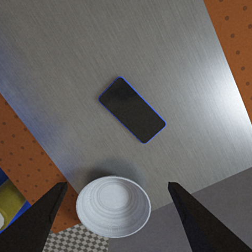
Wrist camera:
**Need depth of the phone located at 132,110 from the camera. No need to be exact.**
37 cm

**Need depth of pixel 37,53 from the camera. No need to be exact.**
34 cm

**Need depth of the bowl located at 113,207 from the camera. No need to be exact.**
45 cm

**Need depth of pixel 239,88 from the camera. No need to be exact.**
37 cm

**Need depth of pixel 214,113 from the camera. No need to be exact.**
38 cm

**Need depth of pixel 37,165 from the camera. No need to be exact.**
42 cm

